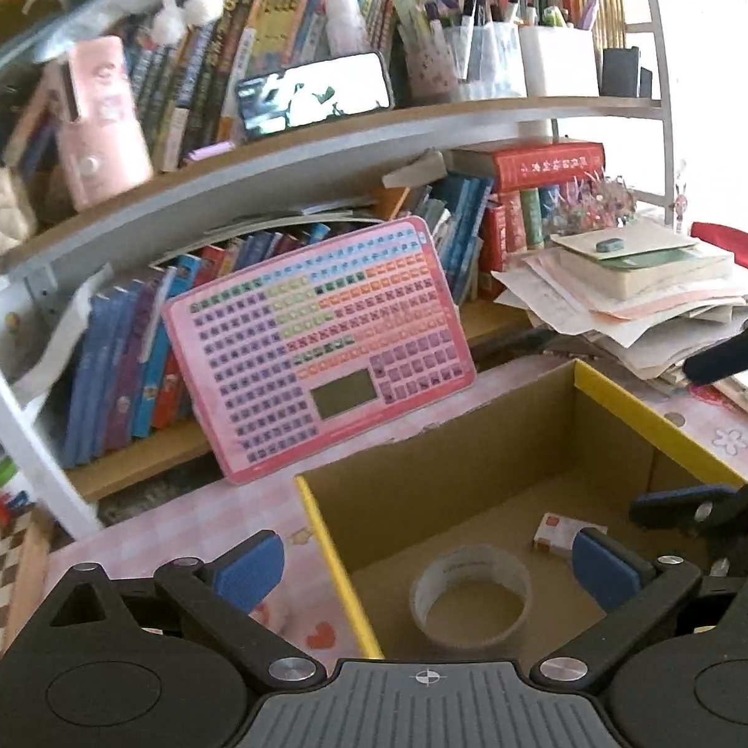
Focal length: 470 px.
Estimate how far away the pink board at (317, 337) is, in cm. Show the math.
True span ≈ 21.5 cm
Edge pixels: (285, 254), (355, 434)
Apparent span = sqrt((355 - 285)^2 + (434 - 254)^2) = 193 px
Distance from the camera = focal length * true span / apparent span = 470 * 21.5 / 193 = 52.4 cm
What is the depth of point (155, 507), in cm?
47.0
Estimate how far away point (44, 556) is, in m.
0.407
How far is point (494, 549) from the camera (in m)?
0.318
